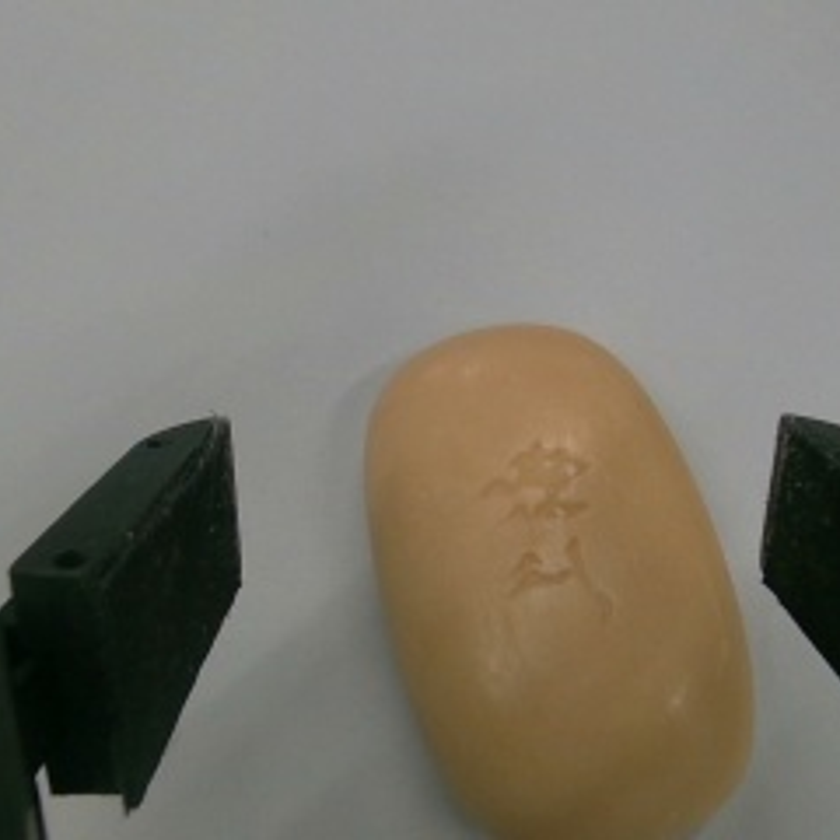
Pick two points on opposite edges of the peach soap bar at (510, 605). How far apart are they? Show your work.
Real size ≈ 5.7 cm
Edges: (394, 640), (719, 543)
Apparent size = sqrt((719 - 394)^2 + (640 - 543)^2) = 339 px
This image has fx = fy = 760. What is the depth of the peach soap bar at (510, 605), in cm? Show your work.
Depth = focal length * real size / apparent size = 760 * 5.7 / 339 = 12.8 cm
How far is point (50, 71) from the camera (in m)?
0.212
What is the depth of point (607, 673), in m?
0.114
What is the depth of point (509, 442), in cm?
13.2
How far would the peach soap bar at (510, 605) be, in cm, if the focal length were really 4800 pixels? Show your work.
Depth = focal length * real size / apparent size = 4800 * 5.7 / 339 = 80.7 cm
